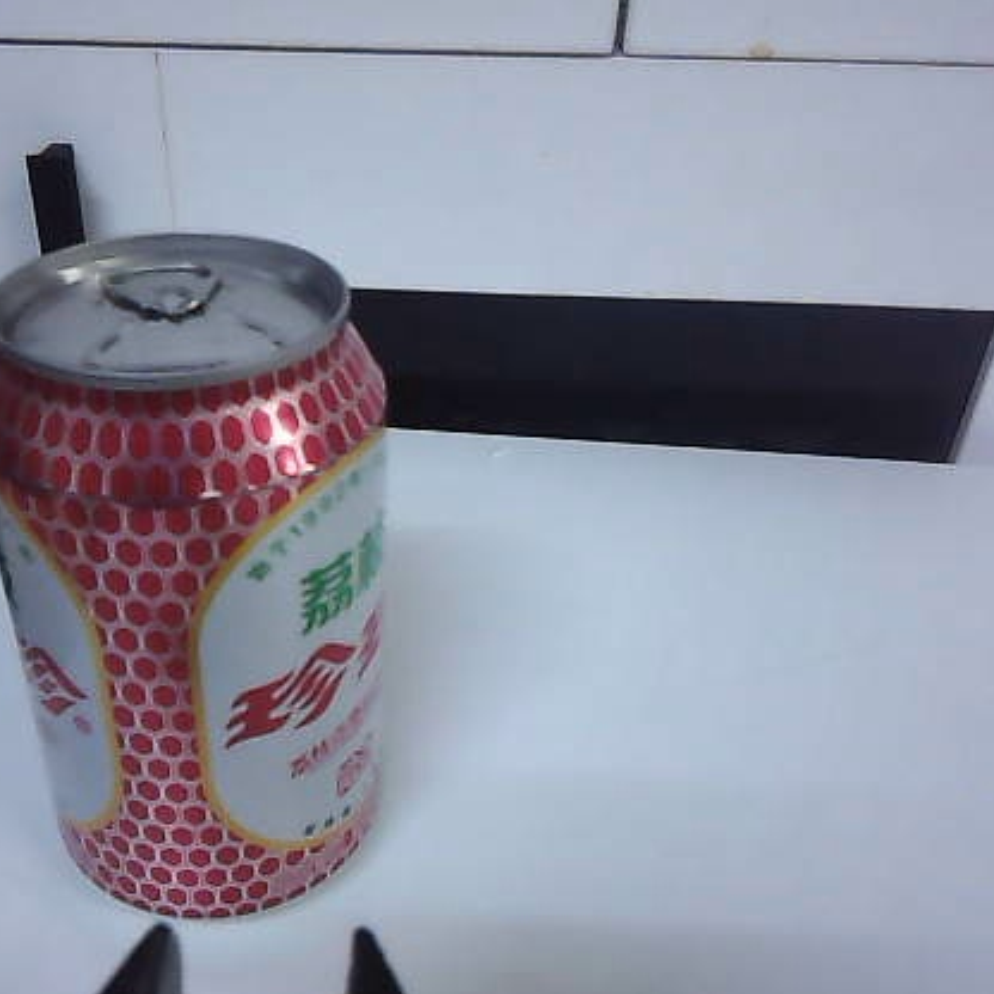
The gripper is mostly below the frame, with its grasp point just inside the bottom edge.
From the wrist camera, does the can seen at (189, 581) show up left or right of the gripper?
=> Left.
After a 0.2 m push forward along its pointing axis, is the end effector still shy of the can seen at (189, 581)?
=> No.
